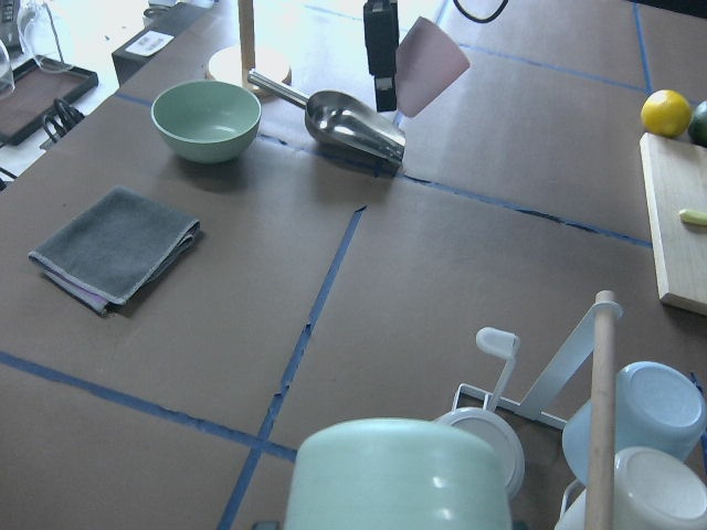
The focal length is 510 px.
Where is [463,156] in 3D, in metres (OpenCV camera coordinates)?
(0.171, -0.175, 0.804)

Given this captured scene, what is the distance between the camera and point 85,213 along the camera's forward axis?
2.039 feet

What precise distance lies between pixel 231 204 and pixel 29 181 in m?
0.269

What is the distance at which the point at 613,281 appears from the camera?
2.108ft

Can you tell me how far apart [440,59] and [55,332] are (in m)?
0.510

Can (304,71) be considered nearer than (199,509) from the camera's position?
No

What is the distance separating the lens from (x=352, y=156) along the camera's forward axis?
0.774 m

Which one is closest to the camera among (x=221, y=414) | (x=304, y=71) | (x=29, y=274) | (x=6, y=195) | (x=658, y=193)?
(x=221, y=414)

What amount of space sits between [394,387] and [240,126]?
441 mm

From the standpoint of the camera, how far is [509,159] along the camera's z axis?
0.806 meters

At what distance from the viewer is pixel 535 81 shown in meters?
1.004

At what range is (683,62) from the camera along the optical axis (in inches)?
43.51

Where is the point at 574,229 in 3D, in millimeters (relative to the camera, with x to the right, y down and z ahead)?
(302, -53, 703)

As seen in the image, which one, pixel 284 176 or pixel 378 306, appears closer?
pixel 378 306

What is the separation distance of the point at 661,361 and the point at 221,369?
47.0 cm

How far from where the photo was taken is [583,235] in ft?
2.285

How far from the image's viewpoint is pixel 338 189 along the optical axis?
72.4 cm

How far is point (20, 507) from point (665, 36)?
1.458m

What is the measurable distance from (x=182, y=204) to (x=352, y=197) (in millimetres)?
227

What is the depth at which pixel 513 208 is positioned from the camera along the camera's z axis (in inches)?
28.48

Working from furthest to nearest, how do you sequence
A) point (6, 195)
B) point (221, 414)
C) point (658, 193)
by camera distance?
point (658, 193)
point (6, 195)
point (221, 414)

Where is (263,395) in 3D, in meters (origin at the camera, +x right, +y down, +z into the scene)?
(-0.087, 0.124, 0.496)

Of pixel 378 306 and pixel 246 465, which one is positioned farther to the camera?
pixel 378 306
